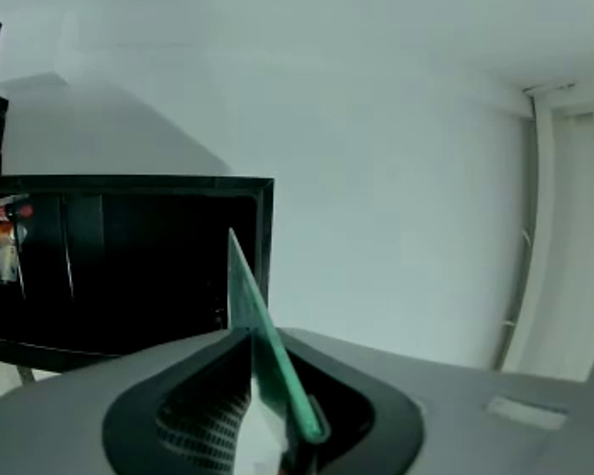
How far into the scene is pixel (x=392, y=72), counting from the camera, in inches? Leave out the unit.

35.6

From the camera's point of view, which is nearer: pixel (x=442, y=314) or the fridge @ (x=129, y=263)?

fridge @ (x=129, y=263)

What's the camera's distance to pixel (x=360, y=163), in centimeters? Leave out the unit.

95.6

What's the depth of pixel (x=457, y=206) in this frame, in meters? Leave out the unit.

1.166

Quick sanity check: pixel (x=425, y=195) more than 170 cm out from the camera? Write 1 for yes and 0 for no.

0

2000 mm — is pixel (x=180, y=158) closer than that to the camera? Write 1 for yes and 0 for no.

1

